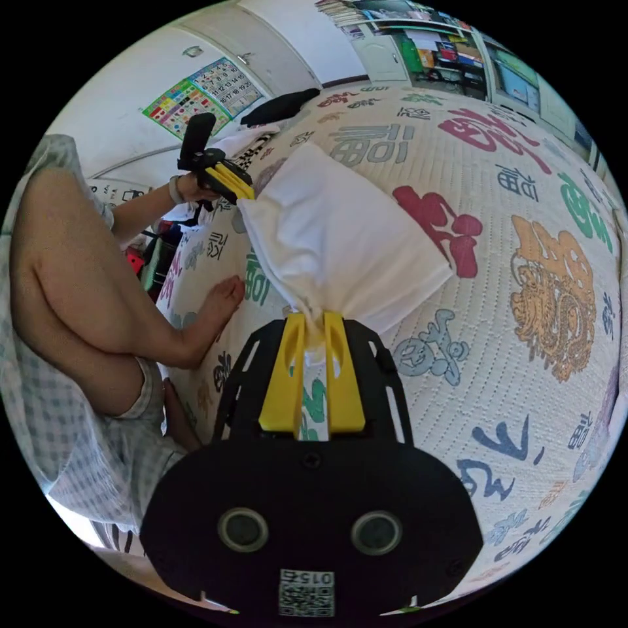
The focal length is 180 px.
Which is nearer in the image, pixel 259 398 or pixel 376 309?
pixel 259 398

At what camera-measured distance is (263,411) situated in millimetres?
62

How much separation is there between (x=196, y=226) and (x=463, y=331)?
0.58 metres

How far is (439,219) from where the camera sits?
15.2 cm

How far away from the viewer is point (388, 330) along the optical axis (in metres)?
0.16

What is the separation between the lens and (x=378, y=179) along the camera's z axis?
192 mm

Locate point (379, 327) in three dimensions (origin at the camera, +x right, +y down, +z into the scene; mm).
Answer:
(58, 8, 160)

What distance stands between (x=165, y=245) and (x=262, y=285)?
3.298ft

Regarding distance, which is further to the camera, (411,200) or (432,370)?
(411,200)

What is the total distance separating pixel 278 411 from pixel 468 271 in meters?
0.19

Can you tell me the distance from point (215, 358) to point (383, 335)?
272mm

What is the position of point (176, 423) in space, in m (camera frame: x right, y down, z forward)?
(-0.319, 0.241, 0.308)

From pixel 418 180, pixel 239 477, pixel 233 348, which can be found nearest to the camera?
pixel 239 477

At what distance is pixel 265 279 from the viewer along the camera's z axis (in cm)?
24.6

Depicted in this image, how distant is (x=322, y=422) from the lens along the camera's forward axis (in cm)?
17.2

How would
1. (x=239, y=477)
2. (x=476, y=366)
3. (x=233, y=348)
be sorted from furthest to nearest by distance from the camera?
(x=233, y=348) → (x=476, y=366) → (x=239, y=477)

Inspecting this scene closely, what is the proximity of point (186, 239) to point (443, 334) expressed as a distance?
25.58 inches

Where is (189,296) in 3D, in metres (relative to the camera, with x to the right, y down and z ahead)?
(-0.301, -0.055, 0.379)

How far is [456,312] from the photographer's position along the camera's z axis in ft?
0.44

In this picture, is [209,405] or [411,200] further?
[209,405]

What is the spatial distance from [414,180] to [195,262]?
47.5 centimetres

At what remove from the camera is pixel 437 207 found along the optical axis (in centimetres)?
15.4

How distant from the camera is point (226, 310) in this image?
0.30 m
